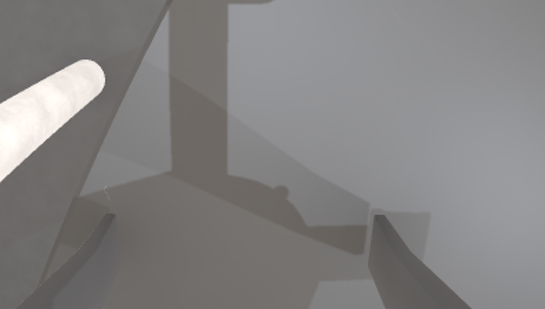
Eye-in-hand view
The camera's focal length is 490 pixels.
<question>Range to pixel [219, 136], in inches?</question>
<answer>6.5 inches.</answer>
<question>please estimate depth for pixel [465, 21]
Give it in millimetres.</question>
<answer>158 millimetres.</answer>
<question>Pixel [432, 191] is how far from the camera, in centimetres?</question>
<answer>17.9 centimetres.</answer>
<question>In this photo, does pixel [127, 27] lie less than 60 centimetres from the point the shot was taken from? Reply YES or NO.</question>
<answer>NO.</answer>
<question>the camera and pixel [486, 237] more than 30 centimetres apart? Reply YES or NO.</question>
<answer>NO.</answer>
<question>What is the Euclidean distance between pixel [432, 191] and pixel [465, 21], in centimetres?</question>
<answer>6.3 centimetres.</answer>
